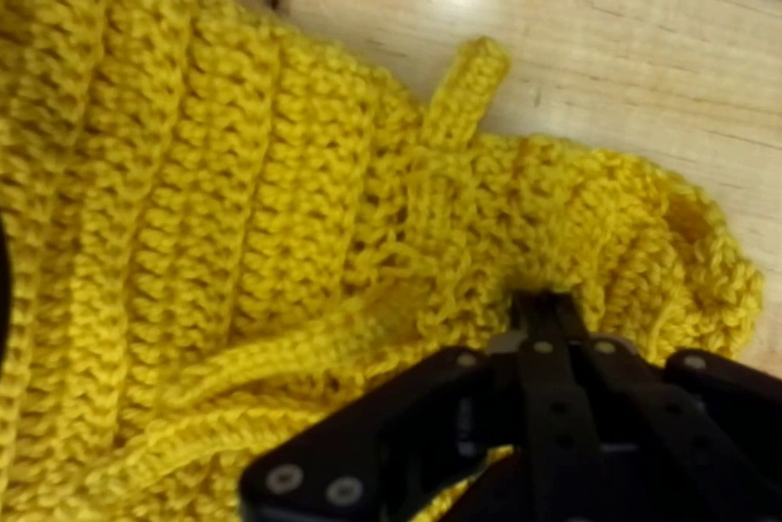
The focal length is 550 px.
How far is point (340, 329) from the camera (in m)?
0.151
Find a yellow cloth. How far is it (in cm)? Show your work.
Location: (278, 230)
Edges: (13, 268), (755, 268)
Size in the image = 755 - 13 = 742 px
Real size ≈ 20.3 cm
Distance from the camera = focal length × real size / size in the image = 550 × 20.3 / 742 = 15.0 cm
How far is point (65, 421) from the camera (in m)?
0.146
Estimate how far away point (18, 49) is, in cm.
13.6
